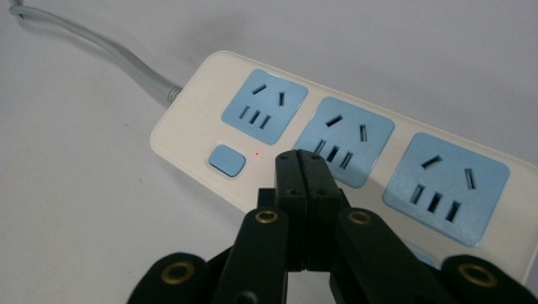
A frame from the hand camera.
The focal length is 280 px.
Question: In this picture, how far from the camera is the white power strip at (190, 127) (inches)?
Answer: 5.5

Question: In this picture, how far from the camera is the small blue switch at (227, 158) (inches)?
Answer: 5.1

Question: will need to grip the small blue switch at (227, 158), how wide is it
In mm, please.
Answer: 12

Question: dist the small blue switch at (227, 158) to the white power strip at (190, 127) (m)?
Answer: 0.028

